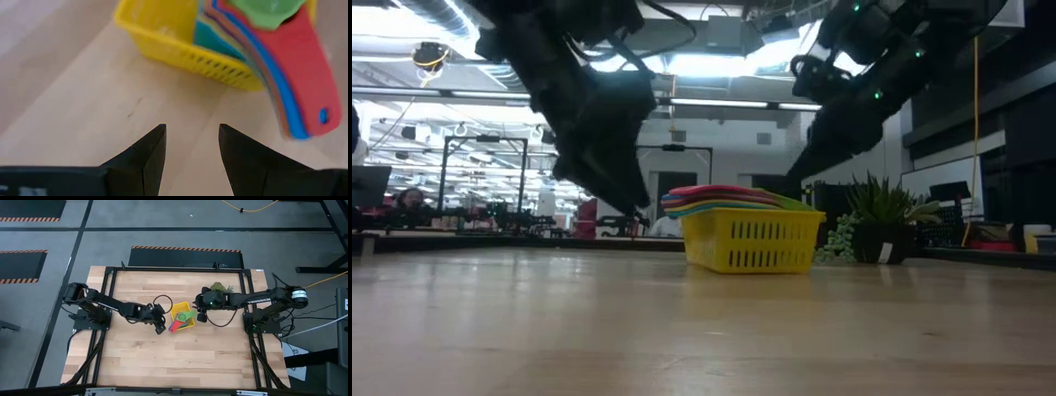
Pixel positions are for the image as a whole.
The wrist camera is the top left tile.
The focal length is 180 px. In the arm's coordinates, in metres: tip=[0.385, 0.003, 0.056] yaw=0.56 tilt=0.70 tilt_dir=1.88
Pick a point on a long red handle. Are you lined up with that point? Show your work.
Long red handle: pixel (310, 64)
Going straight down, the gripper lands at: (172, 140)
Offset right in the picture: about 0.084 m
Offset up in the picture: about 0.046 m
Picture right, in the arm's axes = (cos(yaw), sin(yaw)) = (cos(0.56), sin(0.56)) = (0.847, 0.531)
Picture up, in the arm's axes = (-sin(yaw), cos(yaw)) = (-0.531, 0.847)
Move = offset right * picture right + offset up * picture up = 0.084 * (0.847, 0.531) + 0.046 * (-0.531, 0.847) = (0.047, 0.084) m
Target = tip + move = (0.385, 0.003) + (0.047, 0.084) = (0.432, 0.087) m
Length of the move = sqrt(0.047^2 + 0.084^2) = 0.096 m
Lined up (within 0.02 m)? 0.096 >= 0.02, so no
